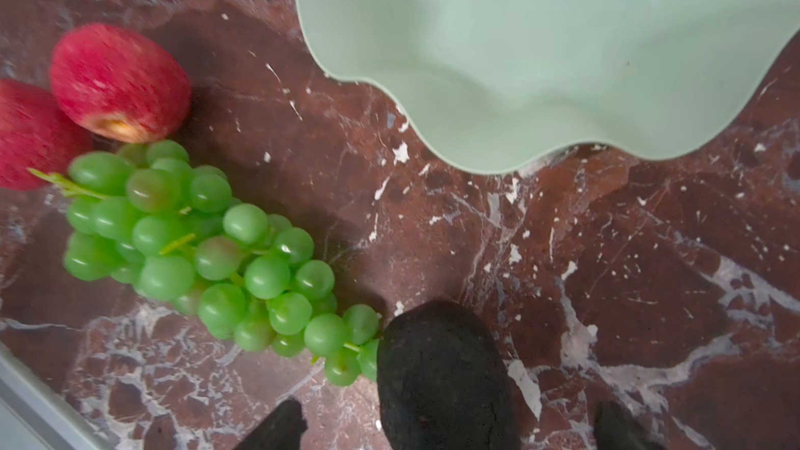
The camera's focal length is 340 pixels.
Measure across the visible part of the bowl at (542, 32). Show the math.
True size ≈ 17.2 cm
Opposite edges: (307, 43), (785, 43)
Size in pixels = 785 - 307 = 478 px
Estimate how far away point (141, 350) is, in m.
0.203
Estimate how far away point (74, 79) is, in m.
0.165
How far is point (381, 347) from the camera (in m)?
0.142
